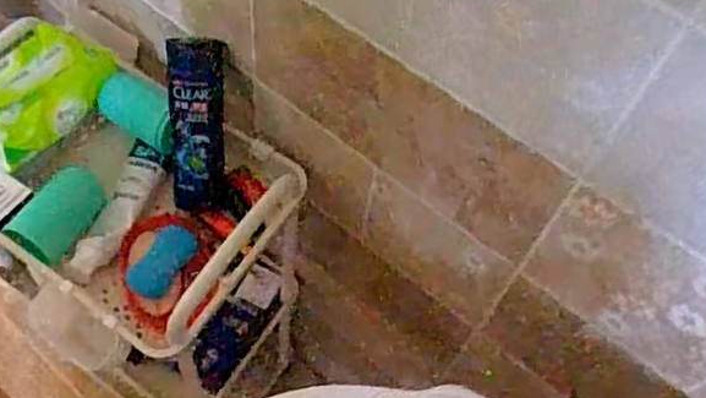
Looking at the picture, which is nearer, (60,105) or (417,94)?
(417,94)

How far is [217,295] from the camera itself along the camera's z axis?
705 millimetres

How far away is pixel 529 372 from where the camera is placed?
74.0 centimetres

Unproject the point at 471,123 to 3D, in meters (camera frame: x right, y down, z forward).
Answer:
(0.088, -0.057, 0.559)

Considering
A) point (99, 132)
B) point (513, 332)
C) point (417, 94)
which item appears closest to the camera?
point (417, 94)

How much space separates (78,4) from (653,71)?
2.371 feet

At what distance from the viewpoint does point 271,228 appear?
2.501ft

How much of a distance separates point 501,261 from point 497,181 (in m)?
0.09

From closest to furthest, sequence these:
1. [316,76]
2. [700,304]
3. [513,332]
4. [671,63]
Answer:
[671,63] < [700,304] < [316,76] < [513,332]

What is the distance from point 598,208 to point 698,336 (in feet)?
0.40

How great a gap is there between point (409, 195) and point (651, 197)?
0.24 meters

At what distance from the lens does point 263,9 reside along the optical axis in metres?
0.63

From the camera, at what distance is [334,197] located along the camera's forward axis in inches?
30.40

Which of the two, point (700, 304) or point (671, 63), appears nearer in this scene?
point (671, 63)

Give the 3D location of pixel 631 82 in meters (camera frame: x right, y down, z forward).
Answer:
(0.158, -0.067, 0.432)

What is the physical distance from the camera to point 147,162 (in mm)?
793

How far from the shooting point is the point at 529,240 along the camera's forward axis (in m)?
0.60

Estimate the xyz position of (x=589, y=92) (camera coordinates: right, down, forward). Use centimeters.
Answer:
(14.2, -6.5, 45.7)

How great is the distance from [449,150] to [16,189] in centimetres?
44.3

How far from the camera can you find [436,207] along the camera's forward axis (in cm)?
66.5

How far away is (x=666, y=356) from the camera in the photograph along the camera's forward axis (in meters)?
0.60

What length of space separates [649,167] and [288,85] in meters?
0.34
